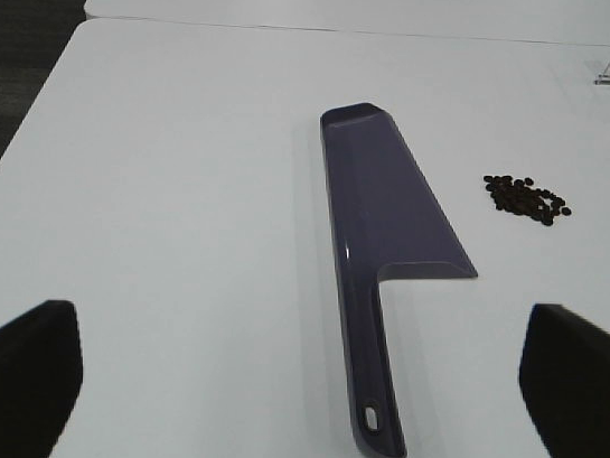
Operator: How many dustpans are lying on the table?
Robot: One
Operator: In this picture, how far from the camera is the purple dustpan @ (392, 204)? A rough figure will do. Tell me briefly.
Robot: In this image, the depth of the purple dustpan @ (392, 204) is roughly 0.47 m.
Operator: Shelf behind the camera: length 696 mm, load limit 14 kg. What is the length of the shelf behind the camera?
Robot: 696 mm
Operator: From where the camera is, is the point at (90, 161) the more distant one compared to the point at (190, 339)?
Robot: Yes
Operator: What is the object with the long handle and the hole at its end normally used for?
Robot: Collecting swept-up dirt
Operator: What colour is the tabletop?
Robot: The tabletop is white.
